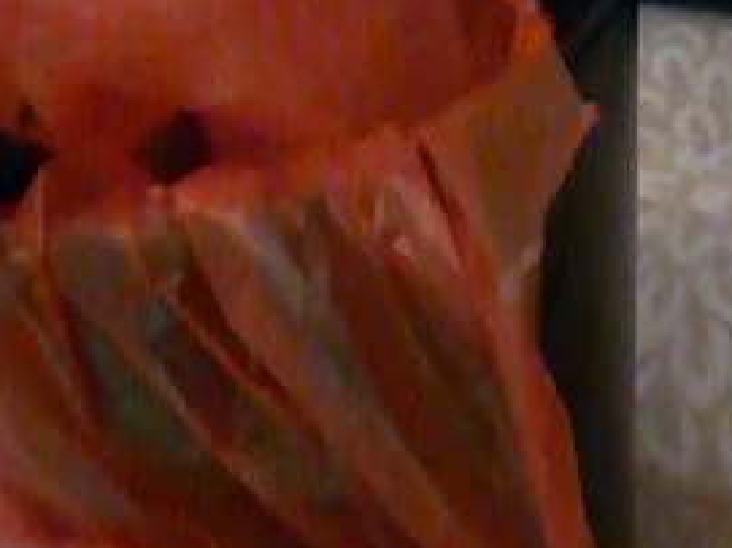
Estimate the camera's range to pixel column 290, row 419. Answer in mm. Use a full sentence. The depth at pixel column 290, row 419 is 179 millimeters.
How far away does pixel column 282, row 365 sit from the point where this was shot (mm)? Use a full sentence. The distance from the camera to pixel column 282, row 365 is 175 millimeters.
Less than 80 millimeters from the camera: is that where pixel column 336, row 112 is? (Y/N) N
